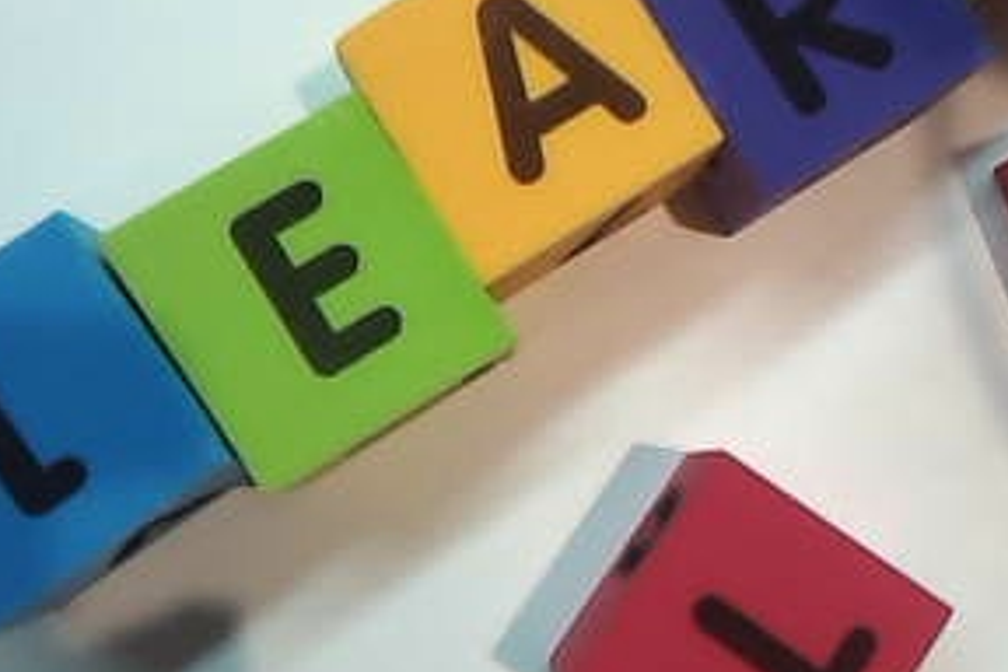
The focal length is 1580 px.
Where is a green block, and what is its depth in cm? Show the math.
Pixel: (302, 281)
Edges: (227, 165), (391, 422)
Apparent span = sqrt((391 - 227)^2 + (422 - 165)^2) = 305 px
Actual span: about 5.1 cm
Distance = focal length * actual span / apparent span = 1580 * 5.1 / 305 = 26.4 cm
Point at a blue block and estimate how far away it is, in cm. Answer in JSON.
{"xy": [12, 421], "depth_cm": 25.9}
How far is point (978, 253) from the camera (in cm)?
33.5
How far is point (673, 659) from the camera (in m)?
0.271
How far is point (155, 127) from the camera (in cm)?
31.3
